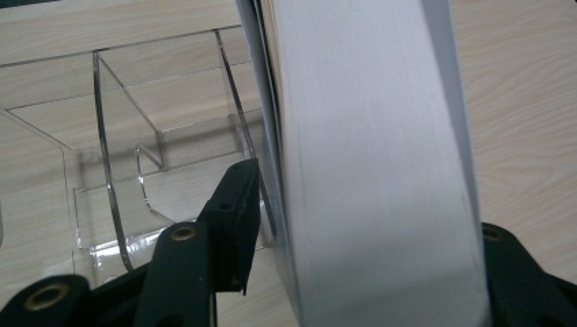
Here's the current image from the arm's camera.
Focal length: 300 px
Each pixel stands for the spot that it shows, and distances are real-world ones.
> How far does pixel (470,94) sit from pixel (46,166)? Answer in a sentence.
The real-world distance between pixel (46,166) and pixel (470,94) is approximately 467 millimetres.
> Does pixel (358,173) or pixel (46,166) sit farther from the camera? Answer in a sentence.
Of the pair pixel (358,173) and pixel (46,166), the one farther out is pixel (46,166).
> the depth at pixel (470,94)? Tell me briefly.
The camera is separated from pixel (470,94) by 358 millimetres.
> Range to pixel (26,215)? Tell me briefly.
The camera sees pixel (26,215) at a depth of 265 millimetres.
> In this picture, how far from the camera is pixel (550,184)? Tell me briefly.
Pixel (550,184) has a depth from the camera of 331 millimetres.
> does pixel (508,141) exceed 600 millimetres in distance from the camera
Reply YES or NO.
NO
